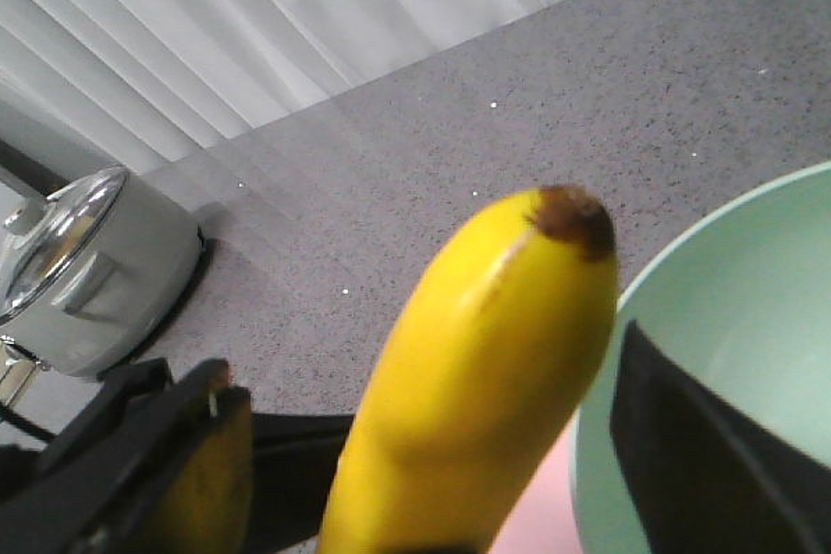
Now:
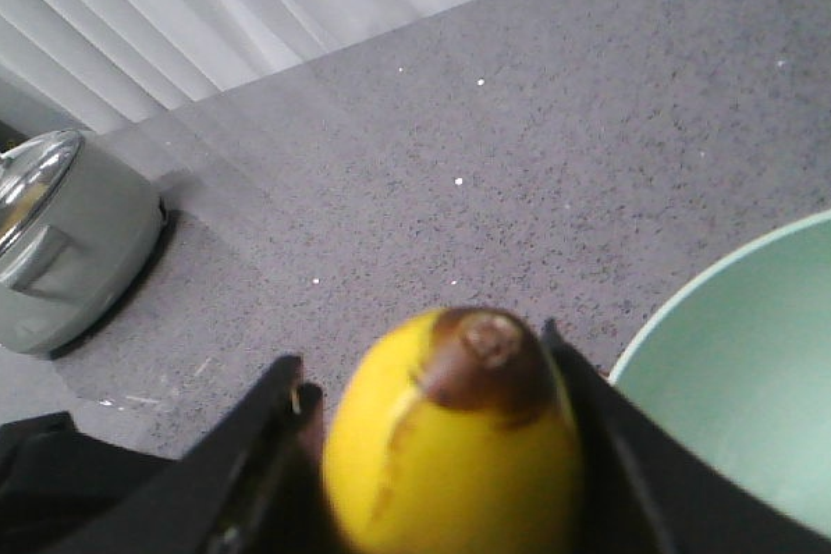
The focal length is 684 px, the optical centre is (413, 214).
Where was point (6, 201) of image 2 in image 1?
[57, 232]
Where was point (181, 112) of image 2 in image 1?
[216, 149]
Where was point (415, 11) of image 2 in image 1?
[433, 46]
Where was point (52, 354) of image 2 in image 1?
[99, 376]
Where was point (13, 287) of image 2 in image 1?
[65, 310]
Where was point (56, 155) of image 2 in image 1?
[103, 189]
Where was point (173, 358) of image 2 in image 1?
hidden
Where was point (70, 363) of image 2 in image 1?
hidden
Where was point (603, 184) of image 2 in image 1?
[606, 187]
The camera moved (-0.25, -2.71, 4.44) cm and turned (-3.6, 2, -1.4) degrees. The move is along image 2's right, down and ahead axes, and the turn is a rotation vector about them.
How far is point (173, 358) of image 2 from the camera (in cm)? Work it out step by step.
Same point in image 1: hidden, so can't triangulate
Depth ≈ 63.9 cm
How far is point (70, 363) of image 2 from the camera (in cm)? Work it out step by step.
Same point in image 1: hidden, so can't triangulate
Depth ≈ 76.4 cm
